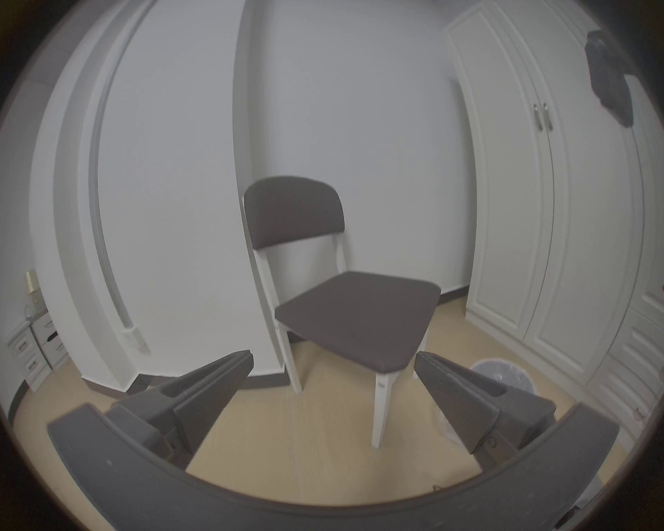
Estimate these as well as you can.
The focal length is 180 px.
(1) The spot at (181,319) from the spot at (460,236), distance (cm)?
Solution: That's roughly 152.6 centimeters.
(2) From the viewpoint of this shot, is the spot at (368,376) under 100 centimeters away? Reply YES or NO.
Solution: YES
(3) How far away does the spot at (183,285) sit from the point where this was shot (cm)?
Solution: 48.7 centimeters.
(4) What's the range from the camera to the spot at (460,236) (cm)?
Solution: 100.8 centimeters, roughly.
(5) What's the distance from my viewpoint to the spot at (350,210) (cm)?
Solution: It's about 82.2 centimeters away.
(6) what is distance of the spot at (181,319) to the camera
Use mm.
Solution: Roughly 515 millimeters from the viewpoint.
